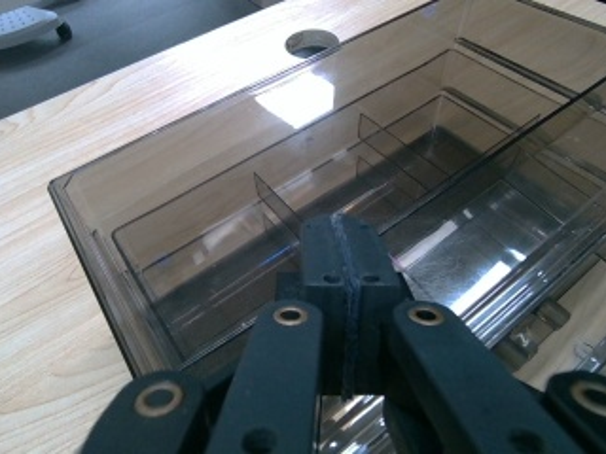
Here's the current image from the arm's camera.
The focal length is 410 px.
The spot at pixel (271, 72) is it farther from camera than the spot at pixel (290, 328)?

yes

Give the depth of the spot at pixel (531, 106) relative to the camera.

around 22.8 centimetres

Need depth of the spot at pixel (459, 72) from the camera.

around 25.2 centimetres

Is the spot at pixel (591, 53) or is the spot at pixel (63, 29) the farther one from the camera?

the spot at pixel (63, 29)

